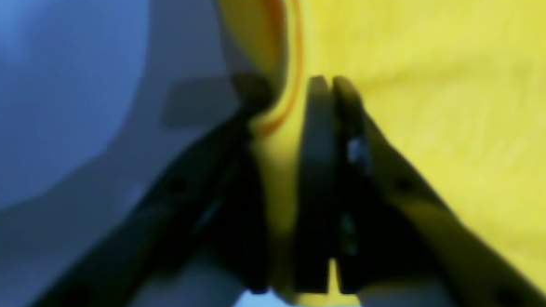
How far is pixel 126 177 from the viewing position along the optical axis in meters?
0.132

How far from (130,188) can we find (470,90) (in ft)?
0.319

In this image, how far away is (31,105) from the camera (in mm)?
125

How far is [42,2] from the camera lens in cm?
12.0

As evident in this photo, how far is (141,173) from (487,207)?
0.325ft

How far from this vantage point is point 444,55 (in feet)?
0.455

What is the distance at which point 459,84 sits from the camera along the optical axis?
0.141 meters

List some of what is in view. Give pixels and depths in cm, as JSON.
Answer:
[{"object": "T-shirt", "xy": [527, 60], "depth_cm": 14.3}]

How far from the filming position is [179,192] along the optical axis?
0.280 ft

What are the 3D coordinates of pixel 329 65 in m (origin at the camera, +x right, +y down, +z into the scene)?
(0.015, -0.024, 0.133)

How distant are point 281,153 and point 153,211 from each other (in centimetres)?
2.7

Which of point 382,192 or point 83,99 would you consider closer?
point 382,192

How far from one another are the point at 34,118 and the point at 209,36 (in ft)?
0.155

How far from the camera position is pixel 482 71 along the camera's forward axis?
14.1cm

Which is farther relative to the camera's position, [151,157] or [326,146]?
[151,157]

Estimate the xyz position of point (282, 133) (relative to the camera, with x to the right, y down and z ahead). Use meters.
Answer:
(0.002, -0.004, 0.097)

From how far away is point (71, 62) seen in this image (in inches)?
4.91
